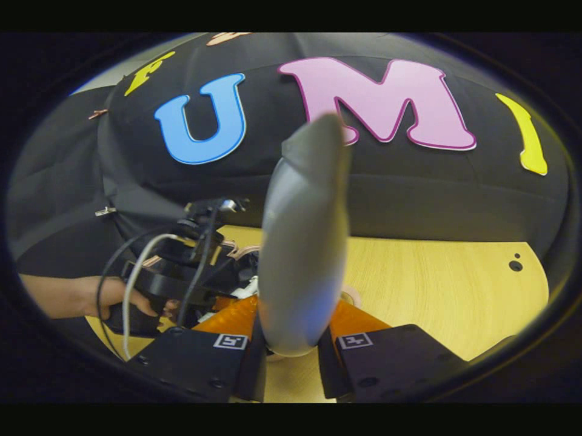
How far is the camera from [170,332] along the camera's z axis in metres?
0.055

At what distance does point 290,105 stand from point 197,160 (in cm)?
32.4

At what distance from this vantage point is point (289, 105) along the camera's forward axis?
1.009 ft

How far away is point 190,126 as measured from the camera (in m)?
0.398

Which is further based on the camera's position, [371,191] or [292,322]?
[371,191]

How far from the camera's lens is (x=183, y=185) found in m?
0.504

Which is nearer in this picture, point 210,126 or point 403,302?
point 403,302

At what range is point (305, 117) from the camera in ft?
1.041

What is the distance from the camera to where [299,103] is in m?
0.300

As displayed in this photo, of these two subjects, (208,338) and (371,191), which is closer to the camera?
(208,338)

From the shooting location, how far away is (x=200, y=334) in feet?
0.201

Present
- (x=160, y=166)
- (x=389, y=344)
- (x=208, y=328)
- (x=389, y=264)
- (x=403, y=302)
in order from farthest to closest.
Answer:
(x=160, y=166), (x=389, y=264), (x=403, y=302), (x=208, y=328), (x=389, y=344)

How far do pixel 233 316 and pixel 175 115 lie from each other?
60.0 cm

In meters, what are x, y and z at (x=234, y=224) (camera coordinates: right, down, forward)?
(-0.208, 0.027, 0.662)

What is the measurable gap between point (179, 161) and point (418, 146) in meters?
0.624

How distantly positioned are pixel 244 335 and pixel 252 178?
0.438 m

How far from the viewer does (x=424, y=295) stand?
0.245 metres

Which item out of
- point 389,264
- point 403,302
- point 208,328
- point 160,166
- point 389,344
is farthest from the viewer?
point 160,166

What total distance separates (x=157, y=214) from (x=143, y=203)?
0.268 feet

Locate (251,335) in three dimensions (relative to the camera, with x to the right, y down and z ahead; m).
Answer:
(-0.020, 0.068, 0.073)

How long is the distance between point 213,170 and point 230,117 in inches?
7.41

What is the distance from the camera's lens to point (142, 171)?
444mm

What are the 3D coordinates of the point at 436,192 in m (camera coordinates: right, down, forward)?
(0.325, -0.074, 0.303)
